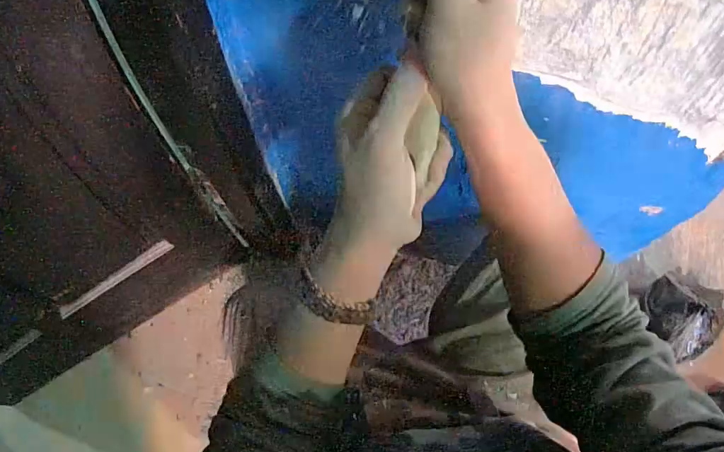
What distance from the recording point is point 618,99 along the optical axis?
325 millimetres

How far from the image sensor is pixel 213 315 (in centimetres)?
82.4

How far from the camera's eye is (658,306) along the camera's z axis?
26.83 inches

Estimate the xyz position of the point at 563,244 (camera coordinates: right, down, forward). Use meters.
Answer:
(0.128, 0.015, 0.260)

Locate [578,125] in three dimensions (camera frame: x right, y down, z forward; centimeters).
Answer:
(20.6, -9.4, 37.4)

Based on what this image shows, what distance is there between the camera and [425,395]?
18.63 inches

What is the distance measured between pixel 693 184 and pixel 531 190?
328mm

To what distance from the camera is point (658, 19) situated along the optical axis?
237 millimetres

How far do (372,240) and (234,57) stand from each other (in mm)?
272

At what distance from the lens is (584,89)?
1.083 ft

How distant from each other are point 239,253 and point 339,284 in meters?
0.568

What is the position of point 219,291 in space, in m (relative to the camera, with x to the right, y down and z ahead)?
(-0.284, 0.134, 0.822)

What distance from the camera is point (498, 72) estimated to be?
0.218 meters

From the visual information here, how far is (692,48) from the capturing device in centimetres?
24.4

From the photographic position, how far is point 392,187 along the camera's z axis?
0.255 meters
